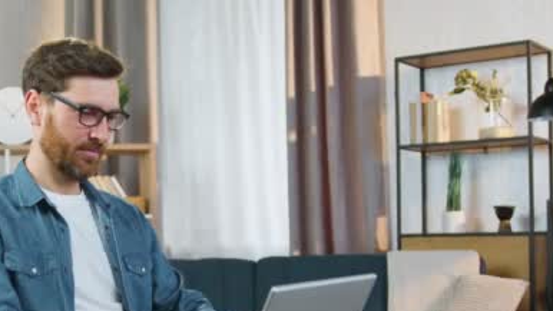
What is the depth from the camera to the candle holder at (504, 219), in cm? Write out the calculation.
Opposite edges: (504, 204), (504, 233)
Actual span across the view ~ 11.6 cm
Span in the image = 233 - 204 = 29 px
Focal length ~ 1010 px
Depth = focal length * actual span / span in the image = 1010 * 11.6 / 29 = 404.0 cm
